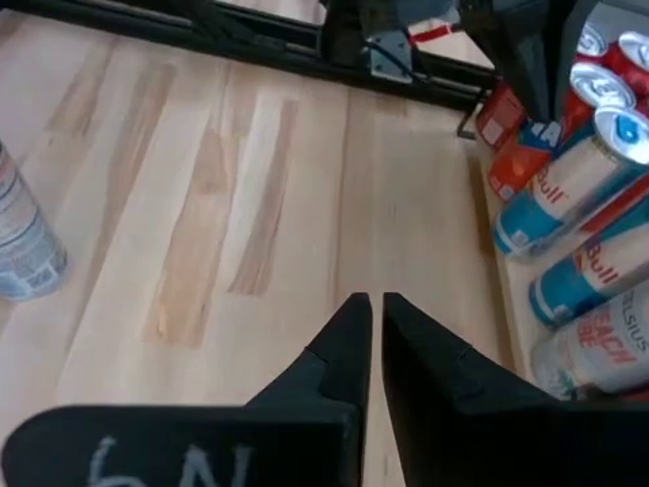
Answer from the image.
closer one (the spot at <37, 363>, the spot at <376, 284>)	The spot at <37, 363>.
camera depth of the spot at <541, 48>	236mm.
less depth (the spot at <252, 20> vs the spot at <415, 19>)	The spot at <415, 19>.
farther from viewpoint the spot at <14, 221> vs the spot at <210, 108>	The spot at <210, 108>.
